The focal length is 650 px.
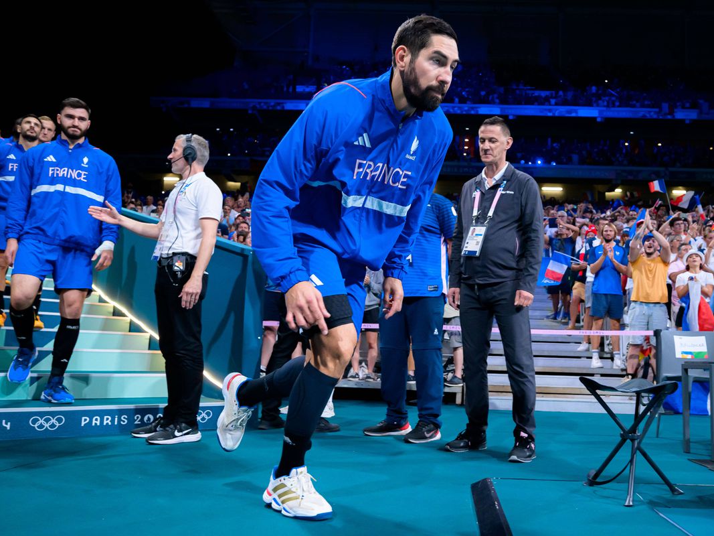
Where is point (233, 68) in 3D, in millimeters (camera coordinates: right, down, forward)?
(-5654, -9131, 29740)

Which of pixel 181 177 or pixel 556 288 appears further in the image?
pixel 556 288

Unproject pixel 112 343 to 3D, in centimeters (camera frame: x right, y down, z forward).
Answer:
(-206, 64, 552)

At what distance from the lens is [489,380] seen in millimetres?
7102

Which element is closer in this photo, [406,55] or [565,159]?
[406,55]

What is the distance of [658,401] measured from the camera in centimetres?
326

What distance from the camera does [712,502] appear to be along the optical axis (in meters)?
3.07

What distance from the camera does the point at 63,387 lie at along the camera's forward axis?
4351 mm

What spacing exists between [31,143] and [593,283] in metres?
6.68

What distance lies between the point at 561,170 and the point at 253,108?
13248mm

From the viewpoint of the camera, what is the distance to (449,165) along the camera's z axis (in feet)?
88.4

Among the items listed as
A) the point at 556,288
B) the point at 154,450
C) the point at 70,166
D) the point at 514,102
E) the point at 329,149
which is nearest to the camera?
the point at 329,149

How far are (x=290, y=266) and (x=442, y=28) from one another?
3.33ft

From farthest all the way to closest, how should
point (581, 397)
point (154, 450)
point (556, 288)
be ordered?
1. point (556, 288)
2. point (581, 397)
3. point (154, 450)

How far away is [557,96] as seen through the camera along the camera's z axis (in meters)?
27.1

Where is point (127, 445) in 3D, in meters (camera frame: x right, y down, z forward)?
(-1.36, 1.05, 3.87)

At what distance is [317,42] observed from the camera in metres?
29.5

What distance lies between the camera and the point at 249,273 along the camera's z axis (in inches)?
188

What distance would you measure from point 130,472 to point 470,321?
2.15m

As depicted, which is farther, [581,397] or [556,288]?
[556,288]

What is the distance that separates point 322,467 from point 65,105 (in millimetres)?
2975

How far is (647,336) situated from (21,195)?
20.4 feet

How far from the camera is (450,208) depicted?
4901 mm
